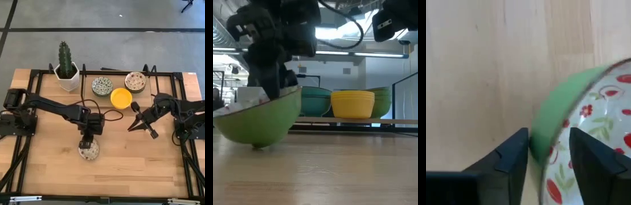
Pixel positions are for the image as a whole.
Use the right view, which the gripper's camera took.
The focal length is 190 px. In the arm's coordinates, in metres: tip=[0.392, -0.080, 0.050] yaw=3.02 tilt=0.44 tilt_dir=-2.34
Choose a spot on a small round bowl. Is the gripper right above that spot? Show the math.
Small round bowl: at (600, 114)
Where the gripper would land: (530, 127)
Offset right in the picture ≈ 0.058 m
Offset up in the picture ≈ 0.010 m
Picture right, in the arm's axes = (cos(yaw), sin(yaw)) = (cos(3.02), sin(3.02)) = (-0.993, 0.121)
Picture up, in the arm's axes = (-sin(yaw), cos(yaw)) = (-0.121, -0.993)
Move = offset right × picture right + offset up × picture up = 0.058 × (-0.993, 0.121) + 0.010 × (-0.121, -0.993) = (-0.059, -0.003) m
Target = tip + move = (0.392, -0.080) + (-0.059, -0.003) = (0.333, -0.083) m
Distance to move = √((-0.059)² + (-0.003)²) = 0.059 m
Lined up (within 0.02 m)? 0.059 ≥ 0.02, so no
